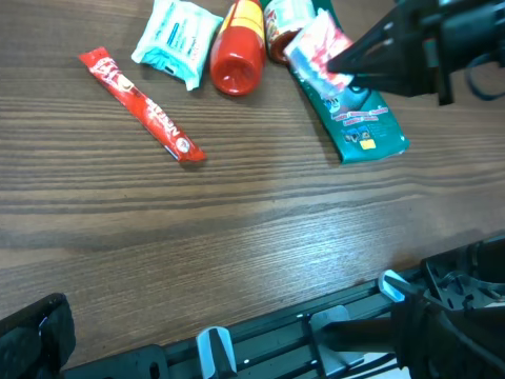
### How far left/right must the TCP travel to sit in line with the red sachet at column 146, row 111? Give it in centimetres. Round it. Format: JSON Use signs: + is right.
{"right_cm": -9}

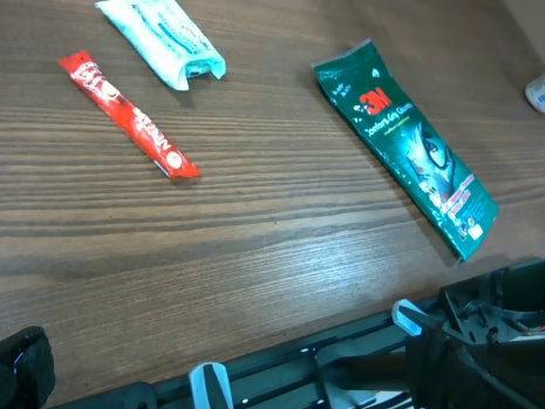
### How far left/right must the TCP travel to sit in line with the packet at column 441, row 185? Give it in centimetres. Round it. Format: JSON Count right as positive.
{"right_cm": 25}

